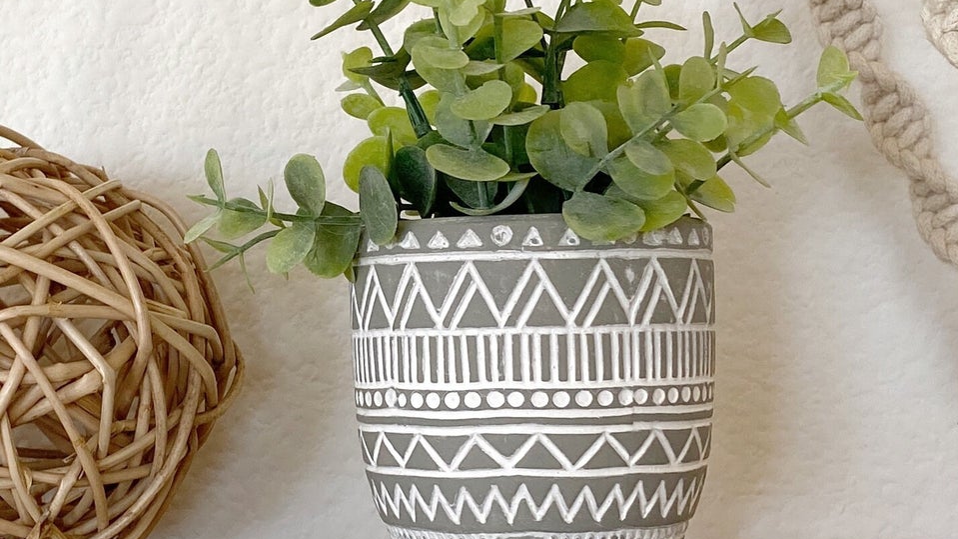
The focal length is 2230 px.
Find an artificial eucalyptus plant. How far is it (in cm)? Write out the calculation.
Position in the image: (520, 67)
Edges: (207, 158), (840, 51)
Size in the image = sqrt((840 - 207)^2 + (158 - 51)^2) = 642 px
Actual size: about 17.4 cm
Depth = focal length * actual size / size in the image = 2230 * 17.4 / 642 = 60.4 cm
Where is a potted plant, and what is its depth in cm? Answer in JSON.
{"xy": [529, 216], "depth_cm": 58.4}
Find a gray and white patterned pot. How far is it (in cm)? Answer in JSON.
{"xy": [534, 398], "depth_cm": 57.7}
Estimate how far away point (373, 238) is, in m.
0.59
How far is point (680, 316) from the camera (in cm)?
59.5
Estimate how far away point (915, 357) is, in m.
0.73
